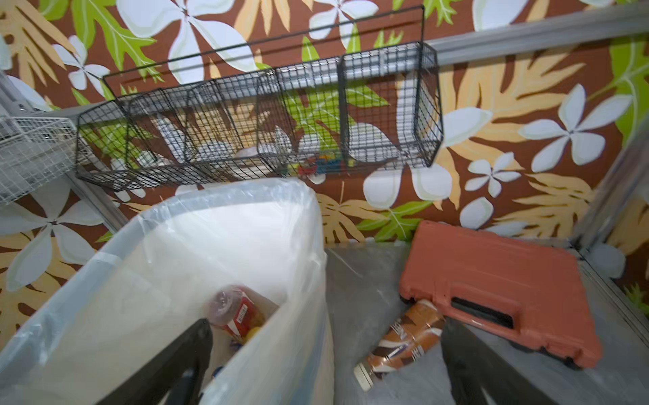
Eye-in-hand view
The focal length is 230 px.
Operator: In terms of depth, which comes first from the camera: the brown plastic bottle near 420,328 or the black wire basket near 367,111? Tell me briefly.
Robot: It's the brown plastic bottle.
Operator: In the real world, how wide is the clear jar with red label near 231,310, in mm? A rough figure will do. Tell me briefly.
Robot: I'd say 80 millimetres.
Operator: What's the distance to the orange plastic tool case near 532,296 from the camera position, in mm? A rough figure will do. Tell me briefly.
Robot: It's about 365 millimetres away.
